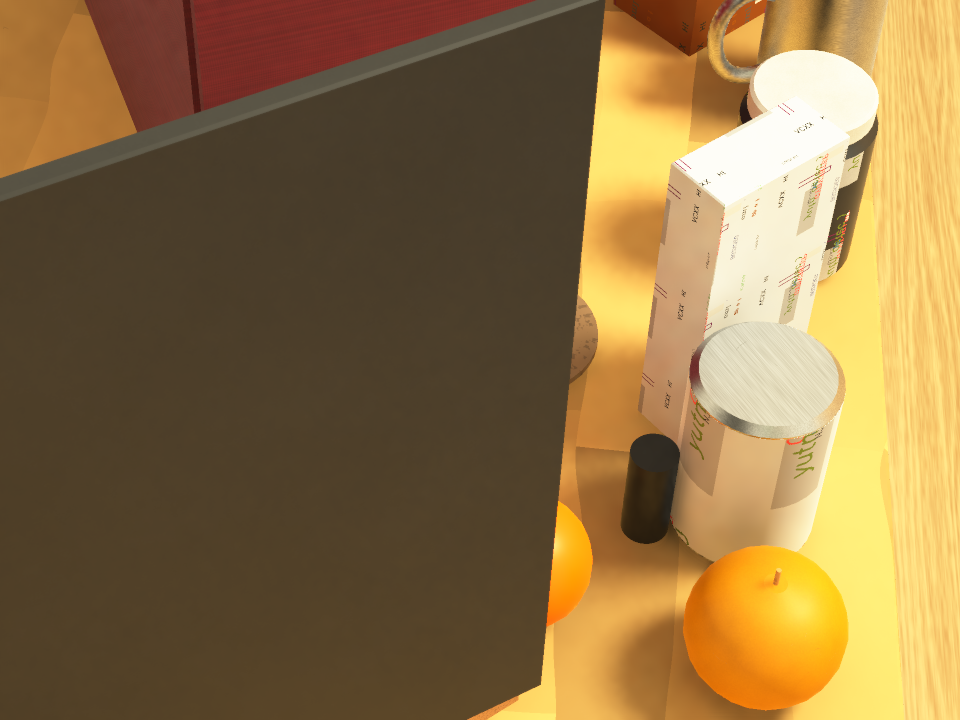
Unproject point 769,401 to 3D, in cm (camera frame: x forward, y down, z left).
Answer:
(92.6, 1.9, -13.5)

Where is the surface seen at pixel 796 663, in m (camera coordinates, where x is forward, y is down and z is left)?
(0.896, 0.137, -0.143)

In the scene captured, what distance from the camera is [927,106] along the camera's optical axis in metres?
2.556

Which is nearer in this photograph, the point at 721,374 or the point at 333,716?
the point at 333,716

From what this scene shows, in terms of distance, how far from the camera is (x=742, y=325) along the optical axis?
95.8 centimetres

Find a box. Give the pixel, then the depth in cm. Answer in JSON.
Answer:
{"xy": [739, 242], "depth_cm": 94.3}

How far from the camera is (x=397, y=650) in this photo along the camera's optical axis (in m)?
0.744

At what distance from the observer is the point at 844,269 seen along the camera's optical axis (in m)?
1.141

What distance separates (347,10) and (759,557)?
32.6cm

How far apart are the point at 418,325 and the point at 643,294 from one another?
1.702 feet

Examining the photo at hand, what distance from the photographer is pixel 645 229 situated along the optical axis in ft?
3.801

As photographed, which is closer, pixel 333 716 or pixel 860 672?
pixel 333 716

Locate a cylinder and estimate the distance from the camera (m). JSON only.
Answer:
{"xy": [649, 488], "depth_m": 0.973}

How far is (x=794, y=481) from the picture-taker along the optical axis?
3.100ft

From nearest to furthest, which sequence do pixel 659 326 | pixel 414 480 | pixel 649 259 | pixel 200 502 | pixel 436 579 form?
pixel 200 502
pixel 414 480
pixel 436 579
pixel 659 326
pixel 649 259

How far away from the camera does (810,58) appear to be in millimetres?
1081

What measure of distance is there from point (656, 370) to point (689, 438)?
0.083 m

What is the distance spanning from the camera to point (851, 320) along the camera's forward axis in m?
1.114

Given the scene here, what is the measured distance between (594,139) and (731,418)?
335 mm
